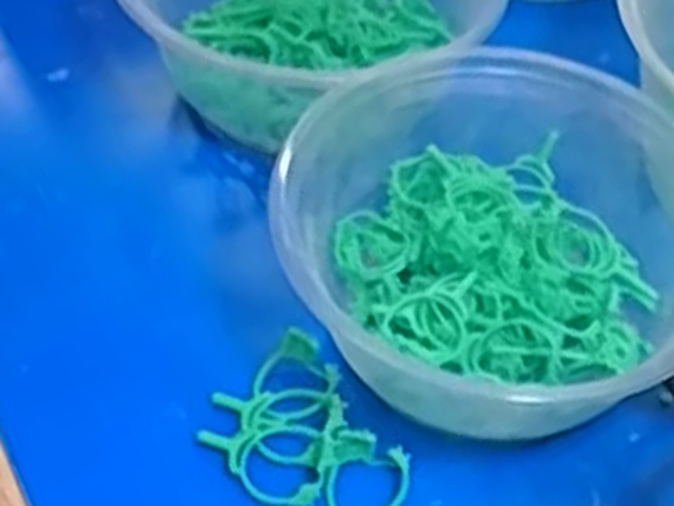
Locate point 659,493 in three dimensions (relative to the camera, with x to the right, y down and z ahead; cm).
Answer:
(9.7, 7.2, 33.3)

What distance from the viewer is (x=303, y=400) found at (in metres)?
0.342

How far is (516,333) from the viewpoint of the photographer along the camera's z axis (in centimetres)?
33.4

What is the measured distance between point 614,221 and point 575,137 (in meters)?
0.031

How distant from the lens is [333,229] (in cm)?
36.3

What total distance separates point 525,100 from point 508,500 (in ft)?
0.429

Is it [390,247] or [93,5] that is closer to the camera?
[390,247]

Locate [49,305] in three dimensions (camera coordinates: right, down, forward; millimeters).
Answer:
(-88, 16, 372)

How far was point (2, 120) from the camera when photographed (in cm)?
43.0

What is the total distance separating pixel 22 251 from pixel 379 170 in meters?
0.117

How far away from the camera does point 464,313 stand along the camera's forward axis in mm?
335

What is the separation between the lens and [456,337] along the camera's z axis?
33.2 cm

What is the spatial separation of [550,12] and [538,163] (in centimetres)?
14.4

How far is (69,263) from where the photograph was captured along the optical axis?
1.266ft

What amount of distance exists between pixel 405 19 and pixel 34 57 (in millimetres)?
142

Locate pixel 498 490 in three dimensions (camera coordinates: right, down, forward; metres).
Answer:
(0.048, 0.070, 0.334)

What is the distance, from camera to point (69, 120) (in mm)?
437

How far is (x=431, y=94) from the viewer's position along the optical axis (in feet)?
1.212

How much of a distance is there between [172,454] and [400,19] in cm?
19.7
